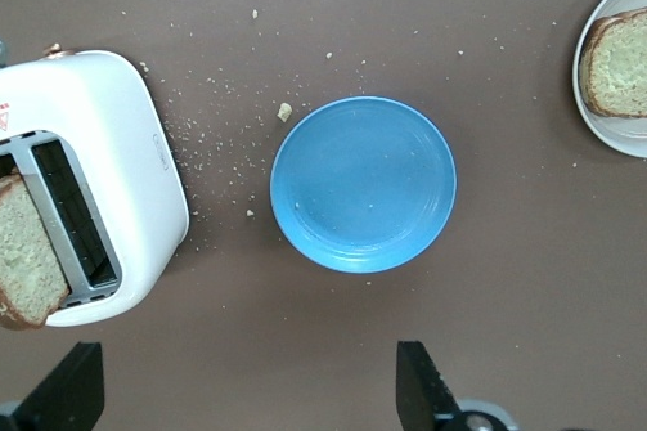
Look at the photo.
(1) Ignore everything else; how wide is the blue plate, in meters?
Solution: Probably around 0.197 m.
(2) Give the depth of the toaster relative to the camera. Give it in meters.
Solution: 0.378 m, roughly.
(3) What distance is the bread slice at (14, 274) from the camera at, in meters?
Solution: About 0.359 m from the camera.
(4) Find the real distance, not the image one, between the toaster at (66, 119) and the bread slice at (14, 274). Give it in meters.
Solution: 0.120 m
